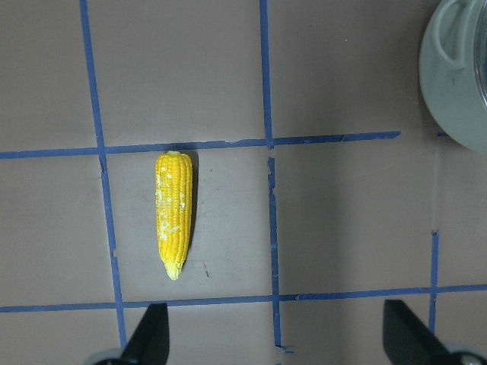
How far am I from the corn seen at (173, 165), measured at the fingertips?
33 centimetres.
